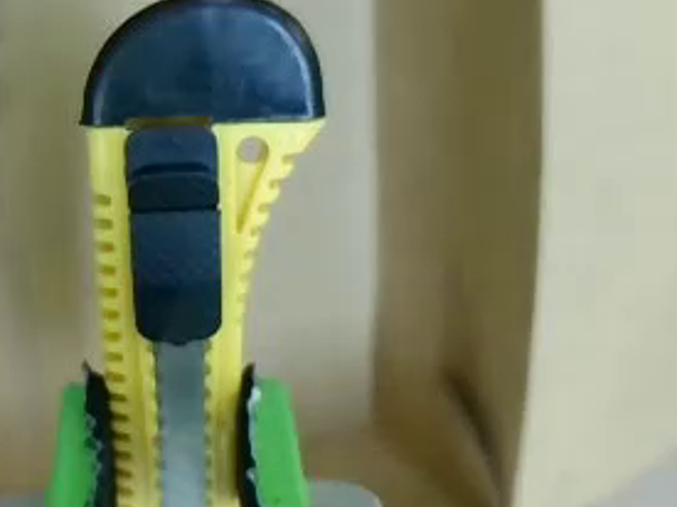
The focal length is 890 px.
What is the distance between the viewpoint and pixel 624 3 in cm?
22.6

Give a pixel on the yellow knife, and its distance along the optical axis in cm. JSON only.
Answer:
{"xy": [173, 301], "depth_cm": 12.5}

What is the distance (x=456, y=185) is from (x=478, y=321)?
4.1 centimetres

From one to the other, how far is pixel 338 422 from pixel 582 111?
0.152 metres

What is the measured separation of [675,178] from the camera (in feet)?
0.846

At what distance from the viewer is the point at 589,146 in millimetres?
232

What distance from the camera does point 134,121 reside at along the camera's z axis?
0.118 metres

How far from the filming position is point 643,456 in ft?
0.953

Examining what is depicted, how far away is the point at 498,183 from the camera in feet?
0.810

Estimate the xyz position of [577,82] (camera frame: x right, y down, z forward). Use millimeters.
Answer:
(62, -42, 223)

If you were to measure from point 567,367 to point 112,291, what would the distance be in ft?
0.520

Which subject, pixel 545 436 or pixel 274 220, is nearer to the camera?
pixel 545 436

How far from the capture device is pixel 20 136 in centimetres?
24.6

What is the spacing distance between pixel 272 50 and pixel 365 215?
7.40 inches

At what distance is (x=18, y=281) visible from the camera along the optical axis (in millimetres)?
258

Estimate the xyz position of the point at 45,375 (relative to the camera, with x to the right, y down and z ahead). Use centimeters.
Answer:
(-9.1, 4.0, 27.1)

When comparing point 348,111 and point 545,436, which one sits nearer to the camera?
point 545,436
